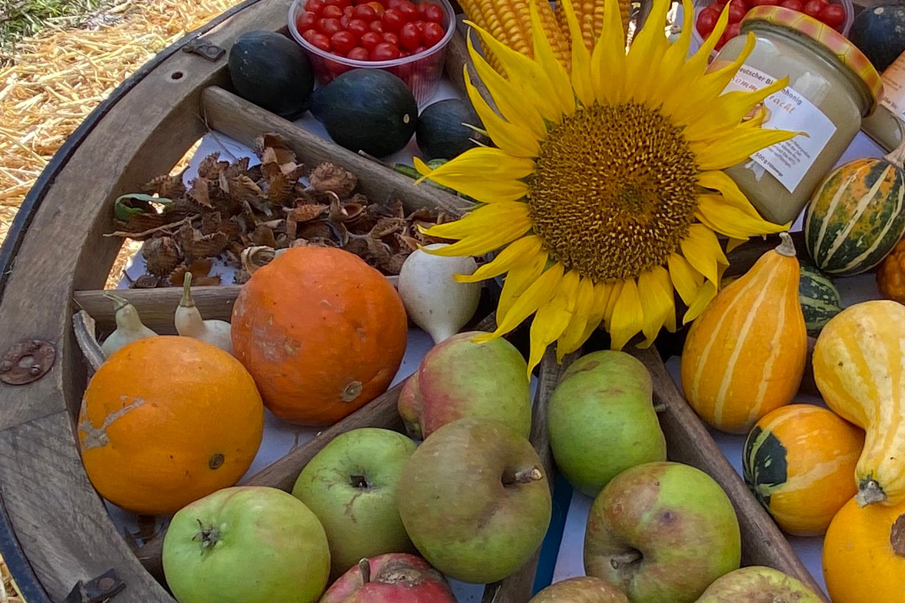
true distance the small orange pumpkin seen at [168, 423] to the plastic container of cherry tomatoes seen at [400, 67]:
33.5 cm.
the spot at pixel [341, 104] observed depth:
70.3 cm.
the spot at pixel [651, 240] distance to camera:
56.2 cm.
